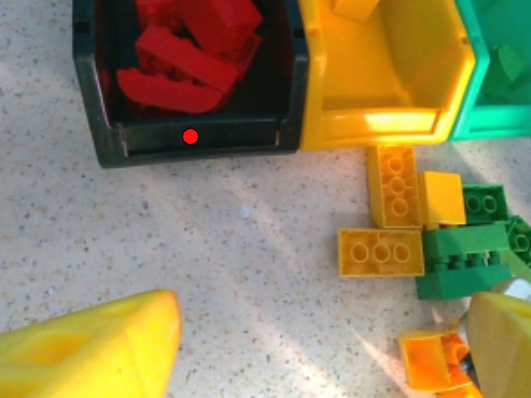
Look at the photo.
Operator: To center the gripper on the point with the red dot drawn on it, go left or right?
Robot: left
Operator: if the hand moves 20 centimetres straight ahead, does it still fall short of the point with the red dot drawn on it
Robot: no
